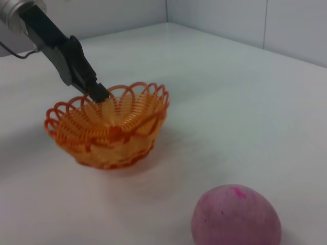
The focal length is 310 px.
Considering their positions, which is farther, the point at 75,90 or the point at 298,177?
the point at 75,90

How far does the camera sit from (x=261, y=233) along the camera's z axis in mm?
205

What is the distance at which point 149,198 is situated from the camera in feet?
0.968

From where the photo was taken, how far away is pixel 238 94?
476mm

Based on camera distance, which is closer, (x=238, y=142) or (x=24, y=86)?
(x=238, y=142)

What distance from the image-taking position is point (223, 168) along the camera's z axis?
1.066 feet

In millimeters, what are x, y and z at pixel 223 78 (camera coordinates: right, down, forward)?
(98, -77, 536)

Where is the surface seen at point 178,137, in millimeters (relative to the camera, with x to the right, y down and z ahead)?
(14, 18, 384)

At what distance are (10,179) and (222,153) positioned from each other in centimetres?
23.5

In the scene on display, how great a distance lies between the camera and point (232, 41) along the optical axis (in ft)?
2.396

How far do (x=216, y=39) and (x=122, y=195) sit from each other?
1.799ft

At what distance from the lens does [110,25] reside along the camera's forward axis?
897 mm

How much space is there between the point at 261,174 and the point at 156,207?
0.364 feet

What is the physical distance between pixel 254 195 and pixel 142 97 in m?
0.218

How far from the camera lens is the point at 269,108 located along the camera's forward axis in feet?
1.407

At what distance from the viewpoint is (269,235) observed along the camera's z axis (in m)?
0.207

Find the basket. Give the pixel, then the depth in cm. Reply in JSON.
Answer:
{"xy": [110, 128], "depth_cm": 39.2}

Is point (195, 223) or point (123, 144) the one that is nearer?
point (195, 223)
